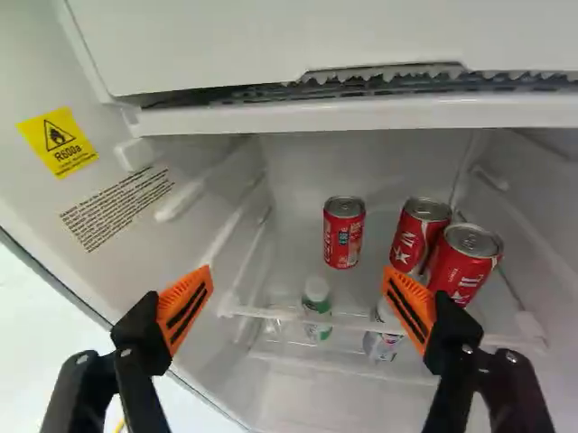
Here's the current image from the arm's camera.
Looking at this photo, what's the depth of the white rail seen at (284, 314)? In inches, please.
Looks like 11.4 inches.
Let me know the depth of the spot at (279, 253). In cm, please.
It's about 52.0 centimetres away.
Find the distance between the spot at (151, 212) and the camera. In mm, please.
The spot at (151, 212) sits about 184 millimetres away.
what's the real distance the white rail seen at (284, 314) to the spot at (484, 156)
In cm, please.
Approximately 40.6 centimetres.
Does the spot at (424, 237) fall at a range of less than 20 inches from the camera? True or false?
true
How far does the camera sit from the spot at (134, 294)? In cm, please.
17.3 centimetres or so.
